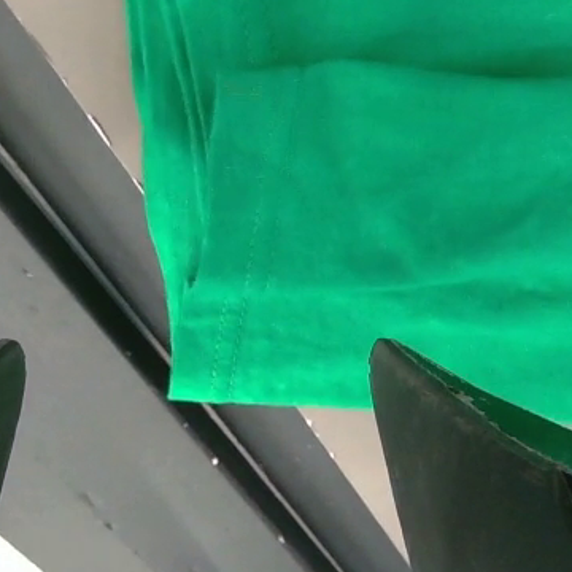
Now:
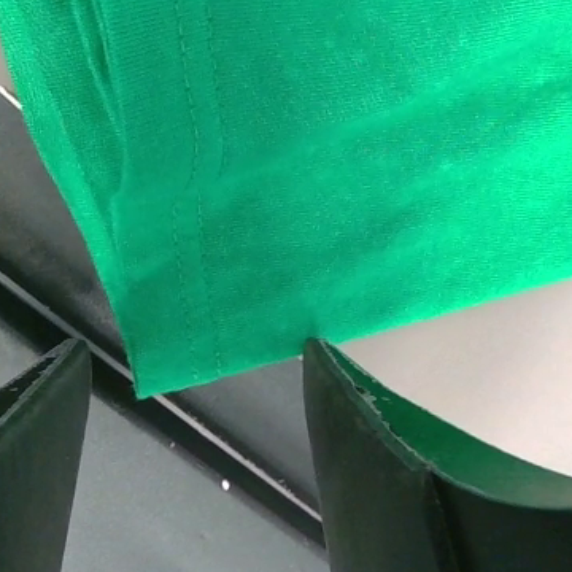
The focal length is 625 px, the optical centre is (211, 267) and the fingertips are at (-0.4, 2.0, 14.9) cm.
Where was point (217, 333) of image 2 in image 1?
[233, 377]
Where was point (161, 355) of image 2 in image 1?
[189, 379]
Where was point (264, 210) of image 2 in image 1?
[291, 312]
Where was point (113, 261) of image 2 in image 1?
[178, 309]
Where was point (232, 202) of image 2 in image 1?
[270, 301]
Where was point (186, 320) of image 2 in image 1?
[214, 363]
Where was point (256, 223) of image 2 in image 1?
[283, 317]
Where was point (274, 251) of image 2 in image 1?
[290, 338]
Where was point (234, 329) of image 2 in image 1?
[246, 378]
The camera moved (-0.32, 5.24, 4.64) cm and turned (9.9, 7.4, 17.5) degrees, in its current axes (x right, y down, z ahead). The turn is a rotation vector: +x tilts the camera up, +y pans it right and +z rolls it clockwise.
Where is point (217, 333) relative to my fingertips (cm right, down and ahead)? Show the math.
Same point in image 1: (233, 377)
Lens distortion: small
Corrected for the turn = (233, 377) rotated by (-9.9, -7.4, -17.5) degrees = (203, 492)
Disparity in y = 492 - 333 = 159 px
Pixels from centre = 492 - 267 = 225 px
Depth = (focal length * move down - pixels from centre * move ahead) / disparity = (625 * 5.24 - 225 * 4.64) / 159 = (3275 - 1044) / 159 = 2231 / 159 = 14.0 cm
Right of the camera = (x - centre x) * depth / focal length = (217 - 211) * 14.0 / 625 = 0.1 cm
Down from the camera = (y - centre y) * depth / focal length = (333 - 267) * 14.0 / 625 = 1.5 cm
Offset = (right, down, depth) - fingertips = (0.1, 1.5, 14.0) - (-0.4, 2.0, 14.9) = (0.5, -0.5, -0.9) cm
Would the fingertips close on that exact spot? yes
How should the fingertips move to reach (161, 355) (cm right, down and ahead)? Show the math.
Same point in image 1: (189, 379)
Lens distortion: small
Corrected for the turn = (189, 379) rotated by (-9.9, -7.4, -17.5) degrees = (159, 510)
Disparity in y = 510 - 355 = 155 px
Pixels from centre = 510 - 267 = 243 px
Depth = (focal length * move down - pixels from centre * move ahead) / disparity = (625 * 5.24 - 243 * 4.64) / 155 = (3275 - 1127.52) / 155 = 2147.48 / 155 = 13.9 cm
Right of the camera = (x - centre x) * depth / focal length = (161 - 211) * 13.9 / 625 = -1.1 cm
Down from the camera = (y - centre y) * depth / focal length = (355 - 267) * 13.9 / 625 = 2.0 cm
Offset = (right, down, depth) - fingertips = (-1.1, 2.0, 13.9) - (-0.4, 2.0, 14.9) = (-0.7, 0.0, -1.0) cm
Would the fingertips close on that exact spot? yes
